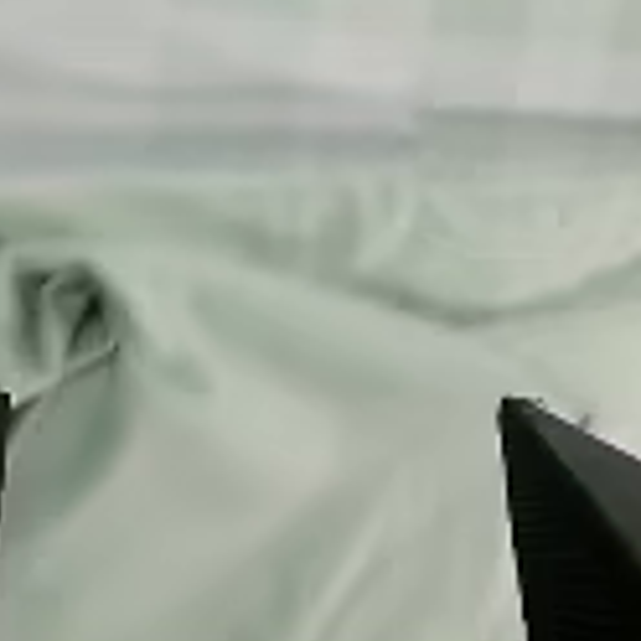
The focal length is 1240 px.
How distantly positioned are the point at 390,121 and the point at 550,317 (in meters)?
0.100

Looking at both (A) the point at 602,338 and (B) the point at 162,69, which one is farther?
(A) the point at 602,338

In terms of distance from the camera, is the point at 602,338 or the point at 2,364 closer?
the point at 2,364

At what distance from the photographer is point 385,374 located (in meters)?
0.306

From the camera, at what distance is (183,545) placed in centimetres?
27.6

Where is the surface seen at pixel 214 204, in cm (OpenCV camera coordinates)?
(-2.1, -2.4, 25.0)

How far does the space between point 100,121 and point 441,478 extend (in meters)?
0.157

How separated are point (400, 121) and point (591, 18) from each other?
0.239ft

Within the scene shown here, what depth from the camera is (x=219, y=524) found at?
0.282 m

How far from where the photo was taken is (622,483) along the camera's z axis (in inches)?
4.04

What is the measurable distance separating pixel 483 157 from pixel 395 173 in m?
0.031

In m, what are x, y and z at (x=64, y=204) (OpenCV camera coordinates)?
(-0.047, -0.021, 0.226)

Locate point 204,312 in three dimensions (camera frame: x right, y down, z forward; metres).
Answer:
(-0.024, -0.002, 0.258)

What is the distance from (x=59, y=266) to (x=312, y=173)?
65mm

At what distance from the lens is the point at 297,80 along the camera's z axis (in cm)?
25.5

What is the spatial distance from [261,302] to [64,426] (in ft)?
0.170

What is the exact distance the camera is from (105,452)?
9.89 inches

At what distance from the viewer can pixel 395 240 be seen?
29.5 centimetres

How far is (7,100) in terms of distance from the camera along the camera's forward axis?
20.9cm

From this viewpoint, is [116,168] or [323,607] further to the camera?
[323,607]

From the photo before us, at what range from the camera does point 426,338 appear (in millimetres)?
315
